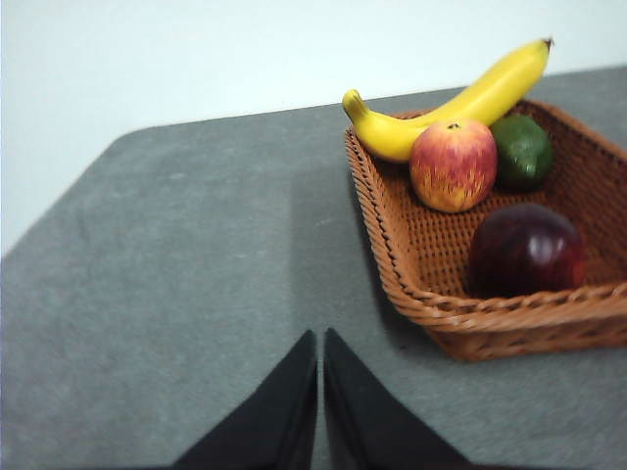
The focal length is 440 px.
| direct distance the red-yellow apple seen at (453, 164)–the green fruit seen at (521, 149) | 0.068 meters |
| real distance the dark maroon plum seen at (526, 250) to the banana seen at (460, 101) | 0.208 meters |
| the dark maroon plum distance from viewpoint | 0.245 meters |
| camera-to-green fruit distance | 0.364 meters |
